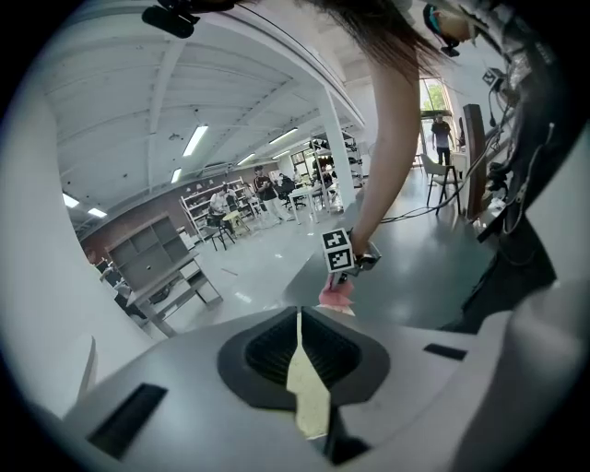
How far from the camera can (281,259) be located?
224.5cm

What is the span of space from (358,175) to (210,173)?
5.455 metres

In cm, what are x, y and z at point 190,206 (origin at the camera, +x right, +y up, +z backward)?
(-411.8, 115.2, -450.0)

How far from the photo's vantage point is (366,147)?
5464 mm

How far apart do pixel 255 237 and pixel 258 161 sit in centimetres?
337.7

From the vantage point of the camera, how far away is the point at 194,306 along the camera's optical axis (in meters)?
1.673

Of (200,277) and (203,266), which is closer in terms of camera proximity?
(200,277)

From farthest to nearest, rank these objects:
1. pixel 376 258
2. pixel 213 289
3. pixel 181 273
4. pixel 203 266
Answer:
pixel 203 266 > pixel 213 289 > pixel 181 273 > pixel 376 258

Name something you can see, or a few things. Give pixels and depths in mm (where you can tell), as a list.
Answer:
- cloth (336,294): 416 mm
- pale strip (302,383)

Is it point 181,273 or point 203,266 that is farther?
point 203,266

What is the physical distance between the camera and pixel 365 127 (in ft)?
16.934

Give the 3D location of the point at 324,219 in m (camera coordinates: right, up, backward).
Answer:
(0.657, 0.419, -3.360)

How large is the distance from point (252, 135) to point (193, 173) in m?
2.732

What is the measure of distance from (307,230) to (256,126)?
3.043m

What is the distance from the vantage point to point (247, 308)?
1.462 m

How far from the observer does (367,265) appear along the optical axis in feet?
1.153

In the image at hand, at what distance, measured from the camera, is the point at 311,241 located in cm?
253.0

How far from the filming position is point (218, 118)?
6.981ft
